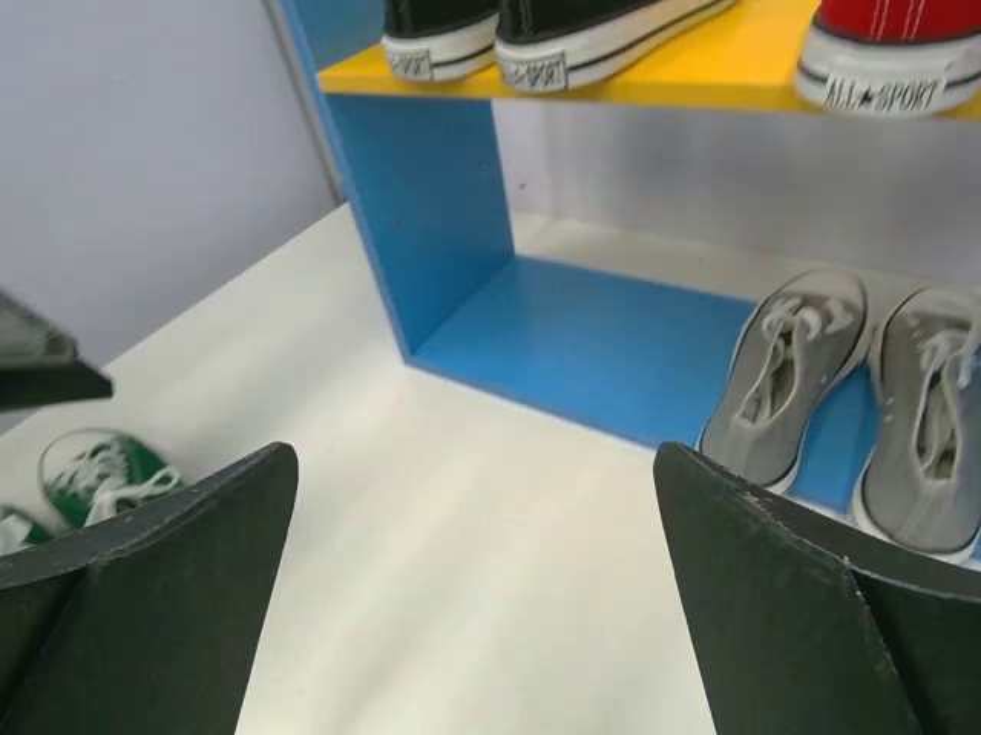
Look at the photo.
Is the red shoe at [877, 57] left or right of the robot hand?
Answer:
right
Along the approach direction, how far is the grey shoe at [805, 337] past the fingertips in meters? A rough figure will do.
Answer:
about 0.20 meters
How far must the arm move sideways so the gripper is aligned with the grey shoe at [805, 337] in meters? A rough figure will do.
Answer:
right by 0.22 meters
If you want to line up with the outer black shoe at [557, 45], is it a left or a right move?
Answer:
right
Report the distance the outer black shoe at [557, 45] lies ahead of the fingertips along the gripper's heading. [meters] A rough figure will do.
Answer:
about 0.22 meters
